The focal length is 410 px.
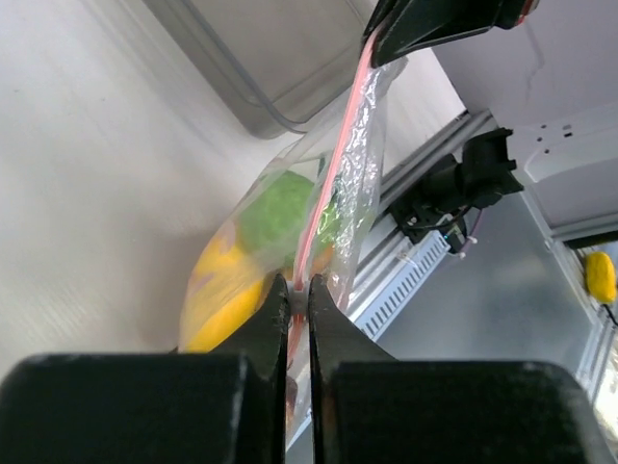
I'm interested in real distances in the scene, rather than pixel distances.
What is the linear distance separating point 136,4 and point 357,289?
16.18 inches

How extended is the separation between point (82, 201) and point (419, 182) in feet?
1.504

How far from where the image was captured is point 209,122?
0.453m

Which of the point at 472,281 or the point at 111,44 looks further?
the point at 472,281

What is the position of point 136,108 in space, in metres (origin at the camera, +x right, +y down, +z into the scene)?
(-0.176, -0.126, 0.412)

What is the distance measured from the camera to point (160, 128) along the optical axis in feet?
1.381

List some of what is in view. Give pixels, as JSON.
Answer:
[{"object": "zipper", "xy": [337, 156]}]

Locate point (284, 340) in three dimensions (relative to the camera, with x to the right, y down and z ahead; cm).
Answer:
(-0.5, 2.4, 9.1)

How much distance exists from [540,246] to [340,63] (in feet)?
1.783

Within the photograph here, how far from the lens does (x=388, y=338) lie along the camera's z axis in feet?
1.723

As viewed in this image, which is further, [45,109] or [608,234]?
[608,234]

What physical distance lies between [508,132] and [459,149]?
0.688 feet

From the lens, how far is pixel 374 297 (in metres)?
0.527

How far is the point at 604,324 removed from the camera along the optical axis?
896 mm

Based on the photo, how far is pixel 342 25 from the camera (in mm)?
624

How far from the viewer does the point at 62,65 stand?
0.380 m

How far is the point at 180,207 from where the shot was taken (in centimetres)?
41.4
